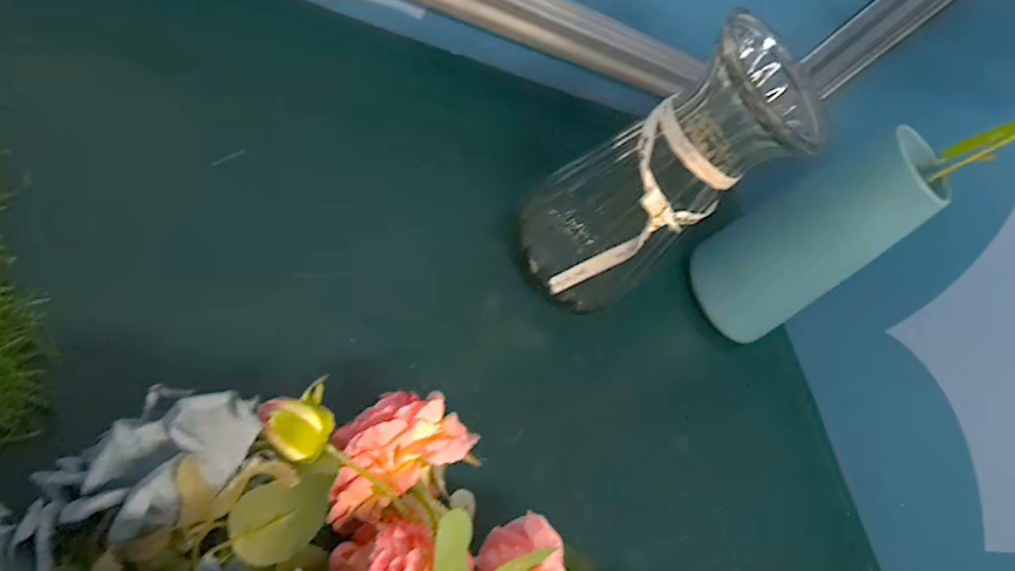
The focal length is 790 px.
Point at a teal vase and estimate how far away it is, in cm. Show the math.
Position in the image: (816, 237)
Endpoints: (701, 309), (932, 147)
Apparent size = sqrt((932 - 701)**2 + (309 - 147)**2) = 282 px
Actual size ~ 22.1 cm
Depth = focal length * actual size / apparent size = 790 * 22.1 / 282 = 61.9 cm
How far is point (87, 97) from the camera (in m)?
0.390
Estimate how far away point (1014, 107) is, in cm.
71.3
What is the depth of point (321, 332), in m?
0.424
